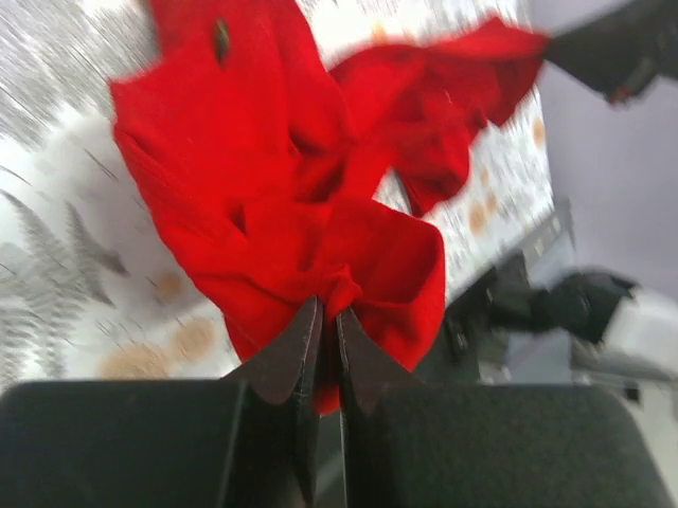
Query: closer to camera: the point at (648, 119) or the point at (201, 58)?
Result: The point at (201, 58) is in front.
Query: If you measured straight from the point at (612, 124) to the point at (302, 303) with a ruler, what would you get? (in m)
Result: Around 0.654 m.
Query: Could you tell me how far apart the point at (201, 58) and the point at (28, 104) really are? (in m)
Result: approx 0.089 m
